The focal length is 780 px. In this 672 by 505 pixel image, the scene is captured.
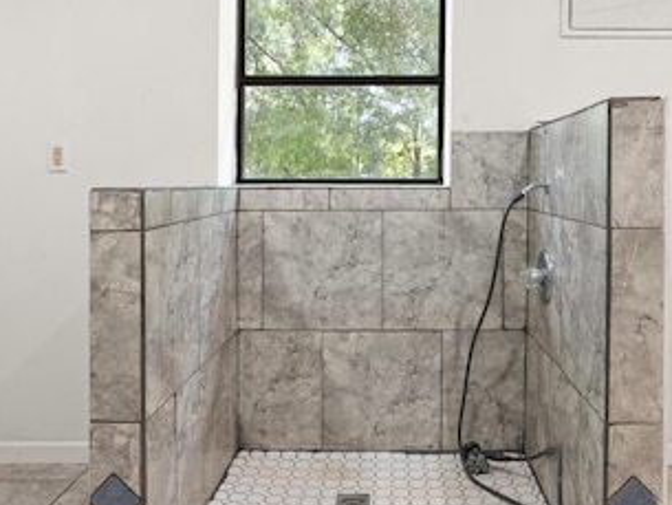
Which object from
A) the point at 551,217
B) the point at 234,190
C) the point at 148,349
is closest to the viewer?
the point at 148,349

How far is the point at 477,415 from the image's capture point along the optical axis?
9.15ft

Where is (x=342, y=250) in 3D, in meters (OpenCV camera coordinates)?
(0.03, -0.01, 2.79)

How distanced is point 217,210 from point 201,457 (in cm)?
73

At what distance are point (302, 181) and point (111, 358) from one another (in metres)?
1.44

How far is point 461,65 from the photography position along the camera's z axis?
8.97ft

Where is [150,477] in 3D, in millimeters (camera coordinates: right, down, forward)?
(-405, 492, 1757)

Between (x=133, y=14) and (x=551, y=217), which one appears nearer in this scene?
(x=551, y=217)

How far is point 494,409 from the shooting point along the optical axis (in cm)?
278

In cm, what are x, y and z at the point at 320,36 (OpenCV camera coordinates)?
(-6, -83, 298)

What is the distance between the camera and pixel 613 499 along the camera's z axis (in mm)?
1705

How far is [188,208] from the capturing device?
204 cm

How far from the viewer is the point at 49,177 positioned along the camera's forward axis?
2.82m

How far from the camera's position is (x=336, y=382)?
9.22ft

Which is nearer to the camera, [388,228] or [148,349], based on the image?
[148,349]

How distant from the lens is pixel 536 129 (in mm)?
2595

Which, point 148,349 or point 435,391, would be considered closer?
point 148,349

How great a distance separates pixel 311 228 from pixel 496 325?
741mm

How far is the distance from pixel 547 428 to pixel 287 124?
1.47 metres

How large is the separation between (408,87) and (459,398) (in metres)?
1.17

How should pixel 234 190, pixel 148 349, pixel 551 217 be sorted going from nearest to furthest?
pixel 148 349 → pixel 551 217 → pixel 234 190

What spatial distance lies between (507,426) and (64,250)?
169 cm

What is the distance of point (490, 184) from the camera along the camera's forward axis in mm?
2744
